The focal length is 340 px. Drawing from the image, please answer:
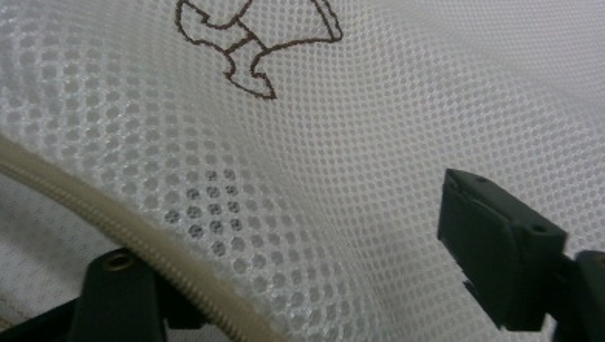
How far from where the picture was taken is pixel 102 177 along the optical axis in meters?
0.069

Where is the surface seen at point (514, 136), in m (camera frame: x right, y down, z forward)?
(0.103, -0.017, 0.160)

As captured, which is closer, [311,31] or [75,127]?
[75,127]

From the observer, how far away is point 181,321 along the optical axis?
0.222ft

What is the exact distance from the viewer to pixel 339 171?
0.139 metres

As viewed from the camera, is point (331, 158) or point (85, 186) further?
point (331, 158)

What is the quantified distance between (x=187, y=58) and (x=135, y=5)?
2.9 cm

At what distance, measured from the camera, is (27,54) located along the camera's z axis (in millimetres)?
91

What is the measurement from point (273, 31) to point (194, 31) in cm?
3.3

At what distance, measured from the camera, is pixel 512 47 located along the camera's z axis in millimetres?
191

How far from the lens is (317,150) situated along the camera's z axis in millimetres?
139

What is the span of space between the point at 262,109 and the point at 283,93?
14 mm

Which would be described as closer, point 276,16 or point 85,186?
point 85,186

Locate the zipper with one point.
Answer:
(99, 212)

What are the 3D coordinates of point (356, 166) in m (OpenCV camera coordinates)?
(0.023, -0.002, 0.142)

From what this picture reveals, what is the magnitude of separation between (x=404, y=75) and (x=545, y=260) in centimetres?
11.6

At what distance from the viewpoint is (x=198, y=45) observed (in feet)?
0.440

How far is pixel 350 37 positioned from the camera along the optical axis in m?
0.162
